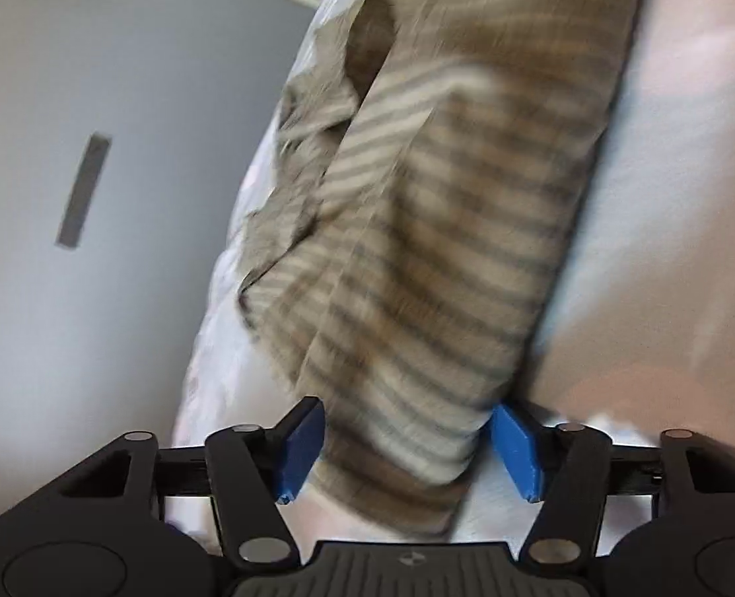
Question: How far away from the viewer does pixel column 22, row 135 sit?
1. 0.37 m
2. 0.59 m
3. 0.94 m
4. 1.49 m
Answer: 4

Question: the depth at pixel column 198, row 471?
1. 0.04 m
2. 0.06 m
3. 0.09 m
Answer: 3

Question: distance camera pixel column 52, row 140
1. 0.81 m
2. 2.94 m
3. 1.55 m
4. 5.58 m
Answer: 3

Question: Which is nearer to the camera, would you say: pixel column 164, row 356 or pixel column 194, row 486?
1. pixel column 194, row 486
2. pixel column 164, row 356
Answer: 1

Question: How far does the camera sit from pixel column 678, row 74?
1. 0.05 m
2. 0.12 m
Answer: 2

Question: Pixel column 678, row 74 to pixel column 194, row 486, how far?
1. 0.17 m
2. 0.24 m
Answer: 1

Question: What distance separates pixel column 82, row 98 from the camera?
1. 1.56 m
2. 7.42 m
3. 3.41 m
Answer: 1

